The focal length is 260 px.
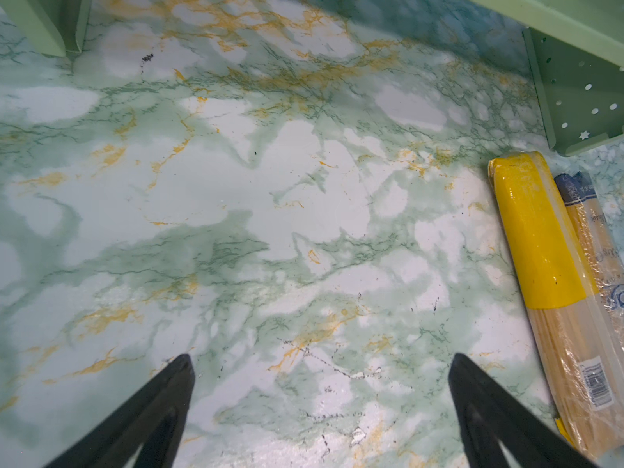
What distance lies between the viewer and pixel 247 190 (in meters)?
0.191

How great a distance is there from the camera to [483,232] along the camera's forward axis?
0.260 meters

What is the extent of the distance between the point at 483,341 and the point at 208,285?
23.9 centimetres

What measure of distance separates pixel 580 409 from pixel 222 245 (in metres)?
0.333

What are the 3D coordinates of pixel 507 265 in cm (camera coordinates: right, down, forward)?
(19.9, 3.0, 26.4)

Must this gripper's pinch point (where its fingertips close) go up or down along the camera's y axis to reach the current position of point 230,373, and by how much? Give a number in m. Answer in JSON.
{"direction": "down", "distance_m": 0.036}

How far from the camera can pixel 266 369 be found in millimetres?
178

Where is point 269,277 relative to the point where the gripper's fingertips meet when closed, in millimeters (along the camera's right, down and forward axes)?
(-32, -17, 90)

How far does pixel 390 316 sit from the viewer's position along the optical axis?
21.2 cm

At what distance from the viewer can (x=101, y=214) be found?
161 mm

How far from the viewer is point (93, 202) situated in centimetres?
16.1

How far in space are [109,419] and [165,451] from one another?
0.089 feet

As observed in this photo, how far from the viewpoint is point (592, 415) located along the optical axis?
0.231 metres

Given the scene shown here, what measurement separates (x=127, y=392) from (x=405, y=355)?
186mm

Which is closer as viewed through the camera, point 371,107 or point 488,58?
point 371,107

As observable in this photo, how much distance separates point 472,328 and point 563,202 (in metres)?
0.167

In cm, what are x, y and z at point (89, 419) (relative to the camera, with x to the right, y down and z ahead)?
(-11.6, 9.0, 14.8)

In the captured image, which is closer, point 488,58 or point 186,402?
point 186,402

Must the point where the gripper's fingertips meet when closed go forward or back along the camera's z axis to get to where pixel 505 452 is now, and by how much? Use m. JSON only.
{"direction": "back", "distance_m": 0.018}

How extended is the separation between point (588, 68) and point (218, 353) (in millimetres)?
476

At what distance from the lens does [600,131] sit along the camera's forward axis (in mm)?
278

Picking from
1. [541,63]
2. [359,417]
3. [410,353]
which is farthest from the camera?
[541,63]

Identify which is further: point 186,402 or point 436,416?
point 436,416

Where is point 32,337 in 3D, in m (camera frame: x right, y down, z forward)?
(-0.144, 0.049, 0.145)

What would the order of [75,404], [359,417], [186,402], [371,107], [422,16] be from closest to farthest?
1. [186,402]
2. [75,404]
3. [359,417]
4. [371,107]
5. [422,16]

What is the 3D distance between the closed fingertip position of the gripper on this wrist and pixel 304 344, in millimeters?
95

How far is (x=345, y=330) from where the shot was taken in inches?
7.84
